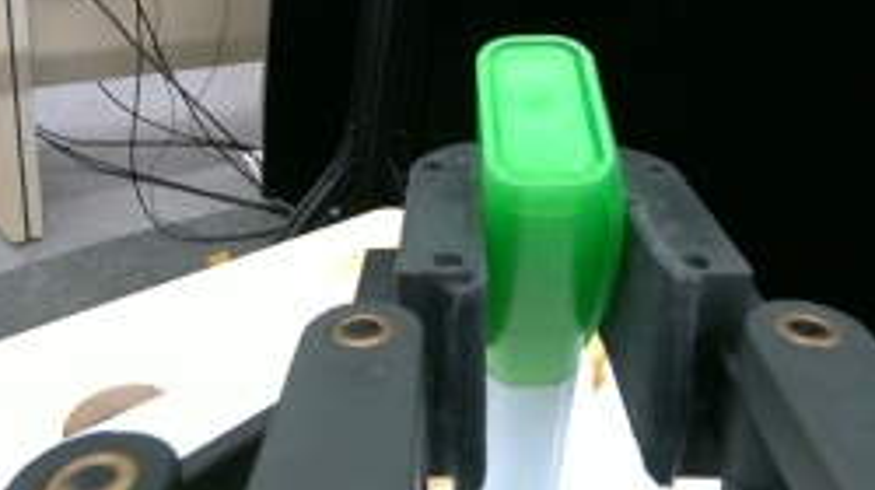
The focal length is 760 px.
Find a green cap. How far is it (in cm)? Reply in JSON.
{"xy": [551, 162], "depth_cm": 8.9}
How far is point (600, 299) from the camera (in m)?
0.10
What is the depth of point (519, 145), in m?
0.09
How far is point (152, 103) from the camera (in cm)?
204.4
